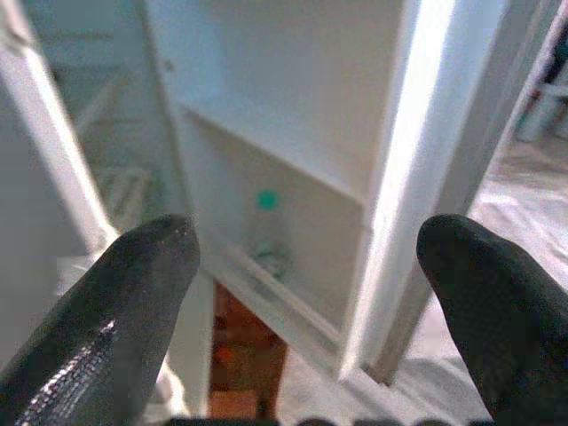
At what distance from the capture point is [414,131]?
302mm

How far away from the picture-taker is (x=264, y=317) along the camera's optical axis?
23.63 inches

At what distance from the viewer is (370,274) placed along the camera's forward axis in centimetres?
38.6

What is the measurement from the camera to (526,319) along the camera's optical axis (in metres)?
0.063

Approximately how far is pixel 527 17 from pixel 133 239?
0.294m

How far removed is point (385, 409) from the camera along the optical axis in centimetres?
77.9

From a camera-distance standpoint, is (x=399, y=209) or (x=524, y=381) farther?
(x=399, y=209)

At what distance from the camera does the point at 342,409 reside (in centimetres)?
77.6

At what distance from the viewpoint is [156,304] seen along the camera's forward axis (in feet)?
0.251

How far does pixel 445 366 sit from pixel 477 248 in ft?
3.010

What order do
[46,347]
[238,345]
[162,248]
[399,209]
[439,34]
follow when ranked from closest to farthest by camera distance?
[46,347] < [162,248] < [439,34] < [399,209] < [238,345]

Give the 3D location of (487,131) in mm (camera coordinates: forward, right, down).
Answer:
(292, 164, -65)

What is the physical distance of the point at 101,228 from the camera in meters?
0.187

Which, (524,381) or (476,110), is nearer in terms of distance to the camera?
(524,381)

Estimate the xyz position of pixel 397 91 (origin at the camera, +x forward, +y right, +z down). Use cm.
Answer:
(27.6, 8.5, -9.2)

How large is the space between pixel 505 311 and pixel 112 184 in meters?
0.578

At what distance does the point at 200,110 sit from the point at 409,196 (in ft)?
1.119

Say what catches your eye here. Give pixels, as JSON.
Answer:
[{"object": "green cap", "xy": [267, 200]}]
